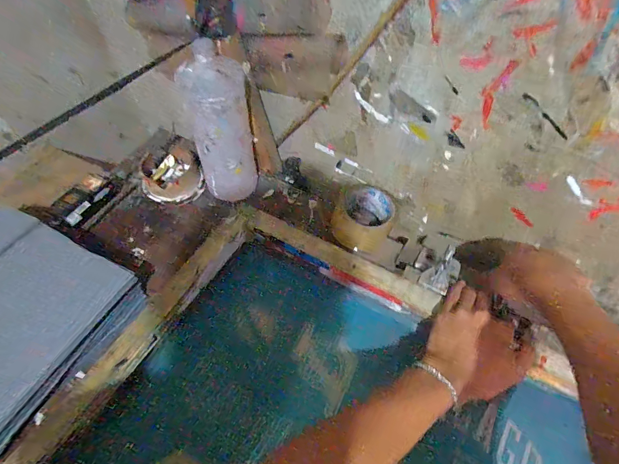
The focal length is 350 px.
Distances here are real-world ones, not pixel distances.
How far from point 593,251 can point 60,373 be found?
63.2cm

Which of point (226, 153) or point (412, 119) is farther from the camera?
point (226, 153)

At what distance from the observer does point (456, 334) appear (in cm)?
38.0

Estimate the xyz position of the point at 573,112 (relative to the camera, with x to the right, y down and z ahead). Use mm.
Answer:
(249, -113, 329)

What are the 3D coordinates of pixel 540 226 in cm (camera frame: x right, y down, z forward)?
(29.1, -0.7, 43.9)

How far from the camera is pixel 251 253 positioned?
1.589 feet

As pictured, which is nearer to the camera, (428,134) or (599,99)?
(599,99)

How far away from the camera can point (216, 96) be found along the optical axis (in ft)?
1.37

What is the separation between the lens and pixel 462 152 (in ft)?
1.38

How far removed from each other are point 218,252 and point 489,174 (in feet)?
1.18

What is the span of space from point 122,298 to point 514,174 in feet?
1.61

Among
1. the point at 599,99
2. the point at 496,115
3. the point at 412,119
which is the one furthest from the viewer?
the point at 412,119

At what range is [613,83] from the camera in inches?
11.75

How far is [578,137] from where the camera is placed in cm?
34.1

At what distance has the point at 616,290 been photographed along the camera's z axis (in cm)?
43.6

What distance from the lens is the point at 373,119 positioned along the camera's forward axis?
0.46m

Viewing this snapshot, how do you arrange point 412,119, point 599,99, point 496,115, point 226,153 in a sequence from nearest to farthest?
point 599,99
point 496,115
point 412,119
point 226,153

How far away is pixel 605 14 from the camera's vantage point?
10.66 inches

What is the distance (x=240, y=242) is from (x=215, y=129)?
15.3 centimetres

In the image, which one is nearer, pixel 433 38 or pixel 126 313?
pixel 433 38

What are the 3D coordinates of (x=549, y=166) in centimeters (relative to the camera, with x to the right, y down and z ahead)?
(26.0, -7.1, 37.8)

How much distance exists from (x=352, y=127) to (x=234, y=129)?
16.3 centimetres

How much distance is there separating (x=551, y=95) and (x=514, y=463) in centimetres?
37.6
